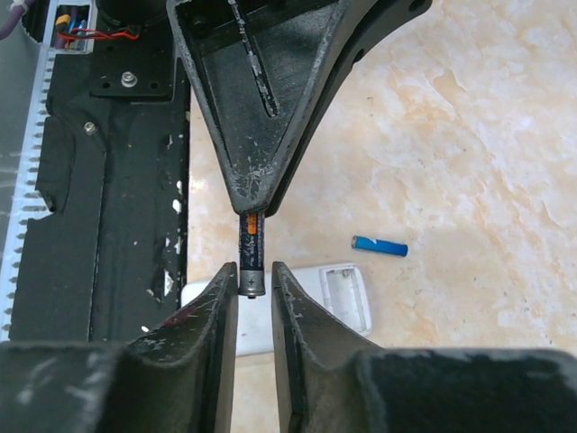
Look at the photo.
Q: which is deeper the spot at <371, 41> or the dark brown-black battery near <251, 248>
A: the spot at <371, 41>
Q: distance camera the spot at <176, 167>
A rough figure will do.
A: 32 cm
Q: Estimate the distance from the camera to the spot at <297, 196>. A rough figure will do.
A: 32 cm
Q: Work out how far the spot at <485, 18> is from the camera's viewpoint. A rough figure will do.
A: 42 cm
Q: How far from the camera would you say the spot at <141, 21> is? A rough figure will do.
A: 34 cm
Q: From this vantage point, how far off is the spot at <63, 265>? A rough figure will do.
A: 27 cm
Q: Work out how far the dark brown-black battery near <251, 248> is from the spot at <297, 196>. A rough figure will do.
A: 19 cm
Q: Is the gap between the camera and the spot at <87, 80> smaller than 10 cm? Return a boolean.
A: false
